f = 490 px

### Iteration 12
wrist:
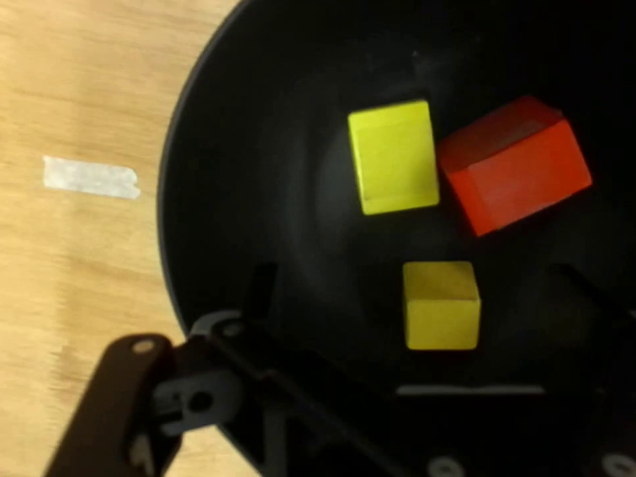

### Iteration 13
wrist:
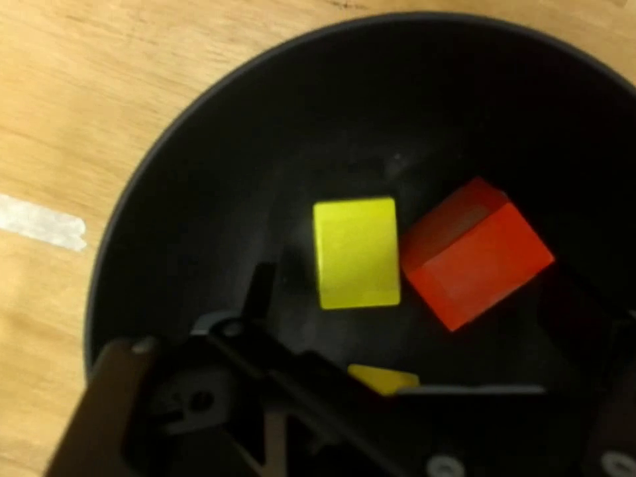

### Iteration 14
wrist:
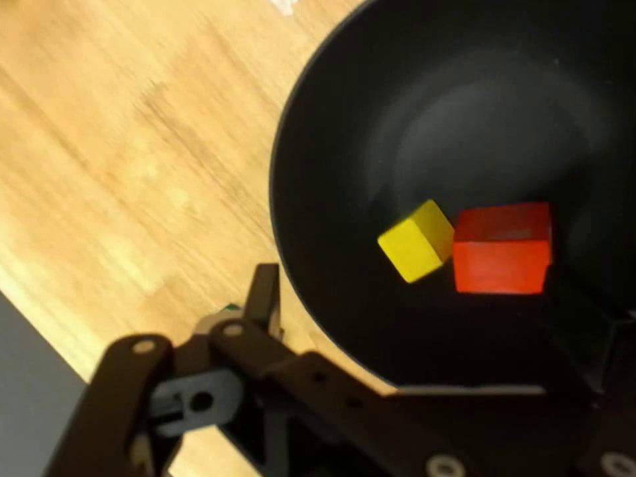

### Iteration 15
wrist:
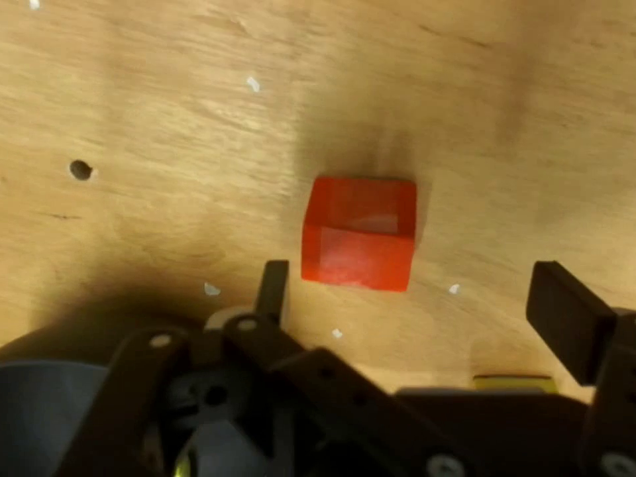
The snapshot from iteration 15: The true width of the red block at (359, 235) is 4 centimetres.
